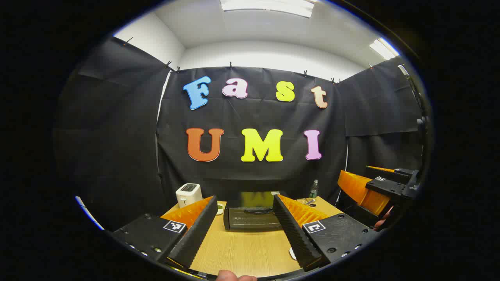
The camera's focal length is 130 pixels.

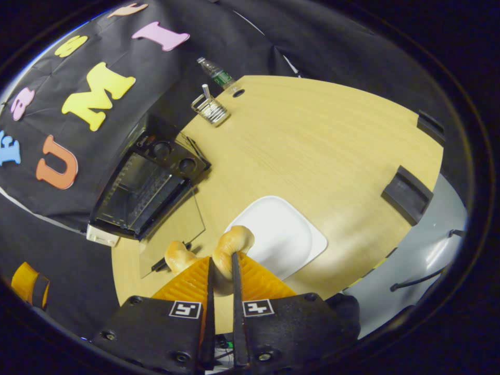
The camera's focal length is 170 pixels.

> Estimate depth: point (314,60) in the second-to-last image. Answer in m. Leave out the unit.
1.011
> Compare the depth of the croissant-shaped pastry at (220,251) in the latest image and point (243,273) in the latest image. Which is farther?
croissant-shaped pastry at (220,251) in the latest image
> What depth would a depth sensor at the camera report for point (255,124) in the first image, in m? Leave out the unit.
0.950
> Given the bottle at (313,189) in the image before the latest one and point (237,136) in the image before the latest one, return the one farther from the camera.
point (237,136) in the image before the latest one
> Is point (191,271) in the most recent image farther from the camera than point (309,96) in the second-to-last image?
no
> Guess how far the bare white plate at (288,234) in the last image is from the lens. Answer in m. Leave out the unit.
0.224
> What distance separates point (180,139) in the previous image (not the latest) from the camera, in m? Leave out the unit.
0.860
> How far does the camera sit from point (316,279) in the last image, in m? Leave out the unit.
0.174
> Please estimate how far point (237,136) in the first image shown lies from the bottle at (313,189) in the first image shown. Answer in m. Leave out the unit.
0.702
